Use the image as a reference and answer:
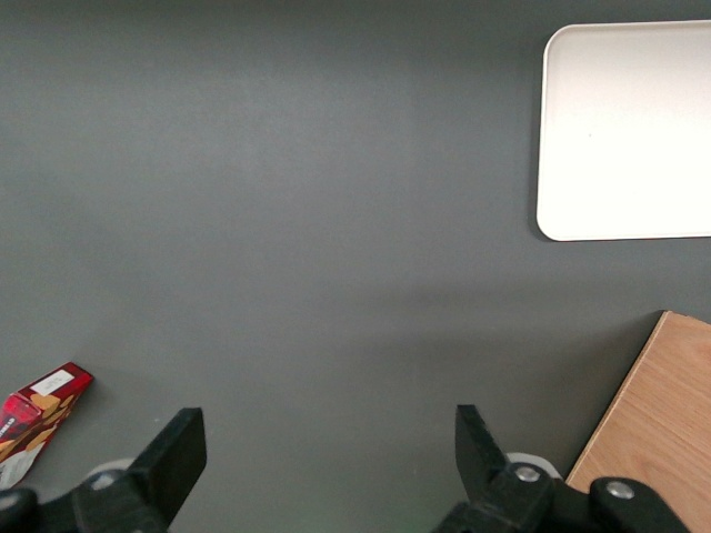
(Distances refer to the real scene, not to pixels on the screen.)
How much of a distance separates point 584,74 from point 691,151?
17.5 cm

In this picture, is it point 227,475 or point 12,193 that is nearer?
point 12,193

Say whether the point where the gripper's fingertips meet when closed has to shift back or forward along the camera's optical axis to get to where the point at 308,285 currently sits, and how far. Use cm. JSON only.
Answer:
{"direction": "forward", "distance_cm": 42.6}

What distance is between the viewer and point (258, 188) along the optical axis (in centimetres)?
56.3

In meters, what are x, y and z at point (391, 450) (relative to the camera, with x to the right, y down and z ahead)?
(0.049, 0.264, 0.638)

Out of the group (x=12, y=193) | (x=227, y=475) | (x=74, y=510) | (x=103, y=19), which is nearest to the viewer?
(x=74, y=510)

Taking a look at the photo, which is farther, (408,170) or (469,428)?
(408,170)

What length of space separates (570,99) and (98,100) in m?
0.598

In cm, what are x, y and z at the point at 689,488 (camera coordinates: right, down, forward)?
(36.2, 23.7, 47.2)

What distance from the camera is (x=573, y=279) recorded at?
59.0 cm

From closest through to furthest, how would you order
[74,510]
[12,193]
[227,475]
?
[74,510] < [12,193] < [227,475]

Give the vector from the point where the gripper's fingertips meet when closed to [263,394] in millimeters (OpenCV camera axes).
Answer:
(-125, 124, 457)

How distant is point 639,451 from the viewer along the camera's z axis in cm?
54.2

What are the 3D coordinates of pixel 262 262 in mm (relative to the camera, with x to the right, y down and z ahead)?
(-130, -13, 583)

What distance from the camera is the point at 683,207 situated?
0.570 m

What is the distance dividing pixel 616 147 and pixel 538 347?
0.285 metres

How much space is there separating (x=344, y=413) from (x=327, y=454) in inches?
2.84

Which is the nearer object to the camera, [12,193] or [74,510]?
[74,510]

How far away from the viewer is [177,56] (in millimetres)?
532

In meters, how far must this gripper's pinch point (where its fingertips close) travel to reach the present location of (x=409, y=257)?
0.433

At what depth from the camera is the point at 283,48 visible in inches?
20.90

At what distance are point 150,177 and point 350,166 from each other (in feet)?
0.857

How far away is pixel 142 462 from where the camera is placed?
11.5 cm

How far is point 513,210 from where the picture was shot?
57.1 centimetres

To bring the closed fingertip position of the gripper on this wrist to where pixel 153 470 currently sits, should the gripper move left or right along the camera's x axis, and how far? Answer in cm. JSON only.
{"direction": "left", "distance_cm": 4.2}

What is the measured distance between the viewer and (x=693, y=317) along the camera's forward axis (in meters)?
0.601

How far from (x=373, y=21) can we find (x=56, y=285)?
0.547 metres
